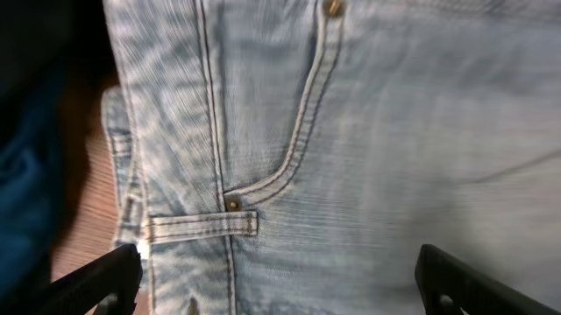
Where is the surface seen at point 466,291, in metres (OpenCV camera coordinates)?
(0.047, 0.034, 0.071)

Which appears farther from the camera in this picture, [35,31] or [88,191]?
[88,191]

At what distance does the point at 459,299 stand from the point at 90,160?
0.207 metres

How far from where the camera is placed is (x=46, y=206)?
0.531 ft

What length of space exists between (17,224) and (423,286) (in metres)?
0.202

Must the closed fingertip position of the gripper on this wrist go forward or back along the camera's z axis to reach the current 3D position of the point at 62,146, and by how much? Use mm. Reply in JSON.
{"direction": "forward", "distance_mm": 78}

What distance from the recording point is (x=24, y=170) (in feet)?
0.503

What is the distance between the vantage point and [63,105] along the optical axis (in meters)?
0.184

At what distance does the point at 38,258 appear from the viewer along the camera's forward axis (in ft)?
0.554

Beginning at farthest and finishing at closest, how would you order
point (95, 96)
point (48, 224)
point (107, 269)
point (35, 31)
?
point (95, 96) > point (48, 224) > point (35, 31) > point (107, 269)

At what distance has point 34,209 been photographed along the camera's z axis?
0.520ft

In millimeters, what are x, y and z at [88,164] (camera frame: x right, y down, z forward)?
(-126, 4, 184)

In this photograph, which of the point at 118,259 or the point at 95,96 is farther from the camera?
the point at 95,96

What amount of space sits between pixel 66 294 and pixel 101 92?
0.524ft

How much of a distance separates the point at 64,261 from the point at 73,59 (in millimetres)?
126

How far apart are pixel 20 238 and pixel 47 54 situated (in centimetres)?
10.2

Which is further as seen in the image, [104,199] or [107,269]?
[104,199]

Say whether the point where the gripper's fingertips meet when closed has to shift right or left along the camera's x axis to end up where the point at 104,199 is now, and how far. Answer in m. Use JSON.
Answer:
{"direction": "left", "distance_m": 0.114}

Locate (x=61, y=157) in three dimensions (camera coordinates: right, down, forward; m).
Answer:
(-0.133, 0.000, 0.170)

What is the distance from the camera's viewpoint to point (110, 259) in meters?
0.080

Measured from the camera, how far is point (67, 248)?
181mm

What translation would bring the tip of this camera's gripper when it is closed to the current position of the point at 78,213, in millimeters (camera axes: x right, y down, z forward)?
(-131, 2, 87)

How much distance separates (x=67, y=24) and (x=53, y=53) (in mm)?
16

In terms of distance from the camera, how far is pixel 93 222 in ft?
0.600

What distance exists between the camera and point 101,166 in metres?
0.185

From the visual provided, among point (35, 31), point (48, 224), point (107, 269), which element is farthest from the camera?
point (48, 224)

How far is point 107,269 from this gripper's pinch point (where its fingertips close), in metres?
0.050
